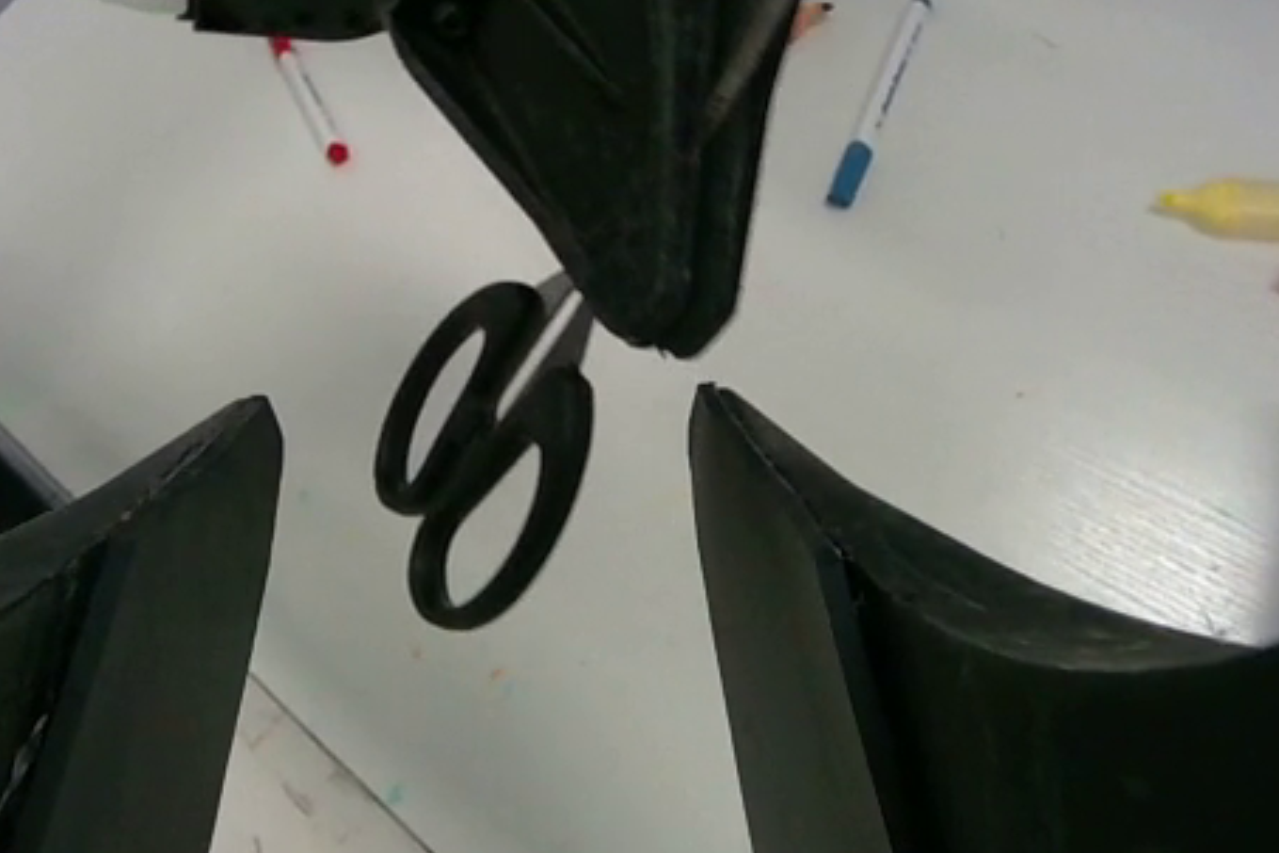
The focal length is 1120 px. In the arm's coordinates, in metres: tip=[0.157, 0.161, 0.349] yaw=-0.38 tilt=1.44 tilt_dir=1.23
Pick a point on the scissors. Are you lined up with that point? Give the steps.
Scissors: pixel (481, 444)
Going straight down, the gripper lands at: (562, 509)
Offset right in the image ≈ -0.015 m
Offset up in the image ≈ 0.013 m
Image right, in the arm's axes = (cos(yaw), sin(yaw)) = (cos(-0.38), sin(-0.38)) = (0.929, -0.371)
Image up, in the arm's axes = (-sin(yaw), cos(yaw)) = (0.371, 0.929)
Move = offset right * image right + offset up * image up = -0.015 * (0.929, -0.371) + 0.013 * (0.371, 0.929) = (-0.009, 0.018) m
Goal = tip + move = (0.157, 0.161) + (-0.009, 0.018) = (0.148, 0.179) m
Length of the move = sqrt((-0.009)^2 + 0.018^2) = 0.02012 m
Lined up (within 0.02 m)? 0.02012 >= 0.02, so no
